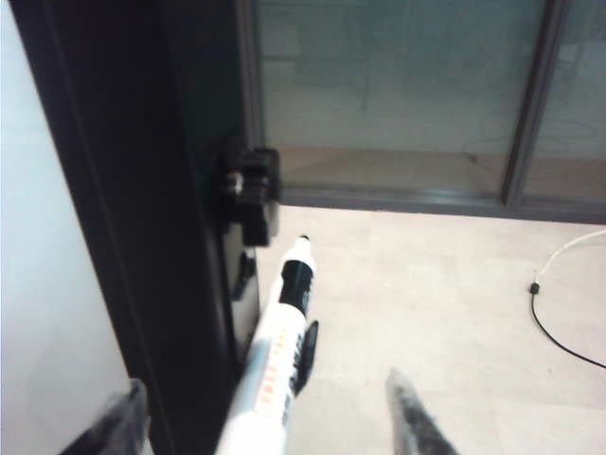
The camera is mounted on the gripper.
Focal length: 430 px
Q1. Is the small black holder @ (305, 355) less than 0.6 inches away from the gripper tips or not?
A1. No.

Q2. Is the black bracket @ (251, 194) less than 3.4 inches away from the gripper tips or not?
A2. Yes.

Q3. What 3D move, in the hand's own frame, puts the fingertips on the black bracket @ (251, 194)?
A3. Left: 0.1 inches, then up: 1.6 inches, then forward: 0.7 inches.

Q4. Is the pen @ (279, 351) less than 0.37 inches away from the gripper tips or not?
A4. No.

